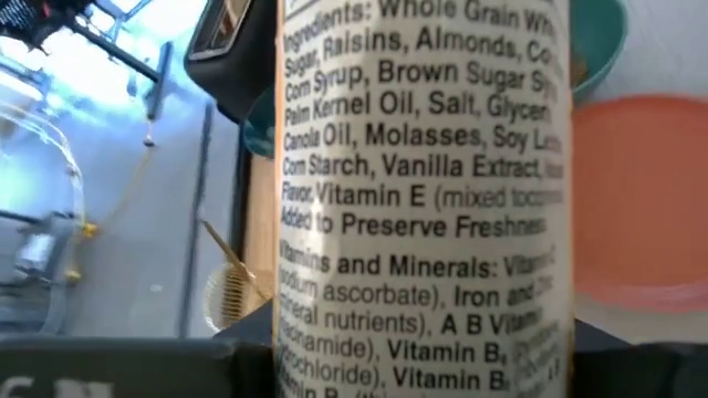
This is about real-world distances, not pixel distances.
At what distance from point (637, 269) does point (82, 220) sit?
11.070ft

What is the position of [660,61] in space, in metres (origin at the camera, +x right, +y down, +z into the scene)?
(0.308, -0.144, 0.359)

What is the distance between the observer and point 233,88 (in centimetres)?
47.9

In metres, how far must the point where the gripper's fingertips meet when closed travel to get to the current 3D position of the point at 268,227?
0.472

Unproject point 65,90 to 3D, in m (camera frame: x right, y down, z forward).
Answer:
(-3.005, -1.162, 3.650)

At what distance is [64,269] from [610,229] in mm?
3213

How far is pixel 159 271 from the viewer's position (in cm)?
207.2

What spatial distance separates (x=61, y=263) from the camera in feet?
8.316

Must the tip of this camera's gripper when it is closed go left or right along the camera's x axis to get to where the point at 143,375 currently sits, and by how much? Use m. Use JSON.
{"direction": "left", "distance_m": 0.032}

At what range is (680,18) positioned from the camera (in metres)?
0.364

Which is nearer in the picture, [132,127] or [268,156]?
[268,156]

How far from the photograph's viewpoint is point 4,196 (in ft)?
11.587

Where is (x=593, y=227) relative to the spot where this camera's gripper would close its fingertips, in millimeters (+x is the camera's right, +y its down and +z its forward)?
(208, 3, 218)

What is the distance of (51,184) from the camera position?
311.9 cm

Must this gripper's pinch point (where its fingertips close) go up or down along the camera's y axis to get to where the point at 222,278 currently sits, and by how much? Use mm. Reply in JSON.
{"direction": "down", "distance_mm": 76}

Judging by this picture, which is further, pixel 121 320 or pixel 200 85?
pixel 121 320

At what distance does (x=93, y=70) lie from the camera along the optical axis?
11.490 feet

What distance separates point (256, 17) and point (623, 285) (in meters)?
0.484

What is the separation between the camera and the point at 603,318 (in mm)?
315

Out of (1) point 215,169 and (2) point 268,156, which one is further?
(1) point 215,169

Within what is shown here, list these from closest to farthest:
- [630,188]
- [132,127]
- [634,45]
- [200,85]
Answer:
1. [630,188]
2. [634,45]
3. [200,85]
4. [132,127]

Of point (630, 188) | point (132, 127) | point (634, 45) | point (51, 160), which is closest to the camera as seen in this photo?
point (630, 188)

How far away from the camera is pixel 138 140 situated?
8.943 ft

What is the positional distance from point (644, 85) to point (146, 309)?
2.346 metres

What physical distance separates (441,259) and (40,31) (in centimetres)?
278.7

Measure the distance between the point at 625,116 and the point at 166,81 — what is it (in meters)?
3.199

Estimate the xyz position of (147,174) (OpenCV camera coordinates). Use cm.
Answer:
(-147.7, -20.2, 250.6)
